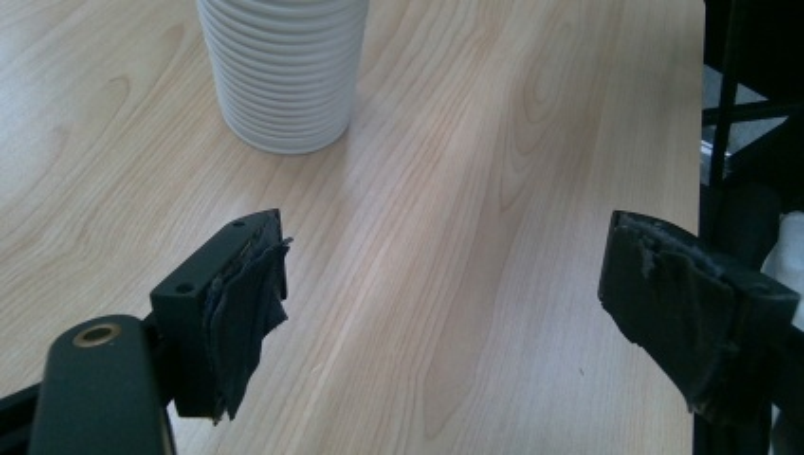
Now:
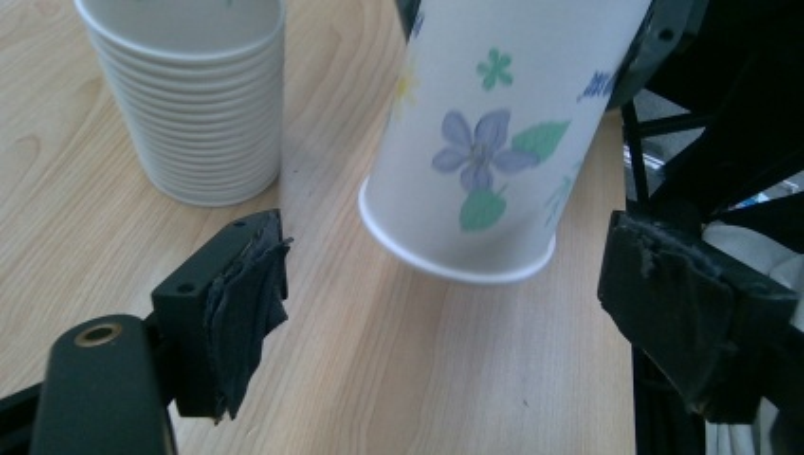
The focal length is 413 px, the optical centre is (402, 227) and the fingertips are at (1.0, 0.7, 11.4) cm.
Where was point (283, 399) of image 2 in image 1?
[346, 341]
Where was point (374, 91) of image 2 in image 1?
[443, 51]
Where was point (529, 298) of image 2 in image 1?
[591, 270]
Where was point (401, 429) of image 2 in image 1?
[457, 382]
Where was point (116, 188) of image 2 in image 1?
[197, 130]
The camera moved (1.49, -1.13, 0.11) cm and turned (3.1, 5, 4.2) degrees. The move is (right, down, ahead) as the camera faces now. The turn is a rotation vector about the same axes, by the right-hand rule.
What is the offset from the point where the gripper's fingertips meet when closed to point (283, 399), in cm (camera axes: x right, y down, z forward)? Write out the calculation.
Same point in image 1: (346, 341)
Lens distortion: small
With the camera's turn undone = (346, 341) rotated by (-3.1, -5, -4.2) degrees = (317, 373)
Shift in x = 317 - 283 = 34 px
Pixels from centre = 317 - 402 = -85 px
Depth = (focal length * move right - pixels from centre * move ahead) / shift = (413 * 1.49 - (-85) * 0.11) / 34 = (615.37 - (-9.35)) / 34 = 624.72 / 34 = 18.4 cm
Right of the camera = (x - centre x) * depth / focal length = (283 - 402) * 18.4 / 413 = -5.3 cm
Down from the camera = (y - centre y) * depth / focal length = (399 - 227) * 18.4 / 413 = 7.7 cm
Offset = (right, down, depth) - fingertips = (-5.3, 7.7, 18.4) - (1.0, 0.7, 11.4) = (-6.3, 7.0, 7.0) cm
Between the fingers? no
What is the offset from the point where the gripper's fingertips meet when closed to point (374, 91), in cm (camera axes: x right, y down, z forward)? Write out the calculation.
Same point in image 1: (443, 51)
Lens distortion: small
With the camera's turn undone = (443, 51) rotated by (-3.1, -5, -4.2) degrees = (395, 76)
Shift in x = 395 - 374 = 21 px
Pixels from centre = 395 - 402 = -7 px
Depth = (focal length * move right - pixels from centre * move ahead) / shift = (413 * 1.49 - (-7) * 0.11) / 21 = (615.37 - (-0.77)) / 21 = 616.14 / 21 = 29.3 cm
Right of the camera = (x - centre x) * depth / focal length = (374 - 402) * 29.3 / 413 = -2.0 cm
Down from the camera = (y - centre y) * depth / focal length = (91 - 227) * 29.3 / 413 = -9.6 cm
Offset = (right, down, depth) - fingertips = (-2.0, -9.6, 29.3) - (1.0, 0.7, 11.4) = (-3.0, -10.3, 17.9) cm
Between the fingers? no
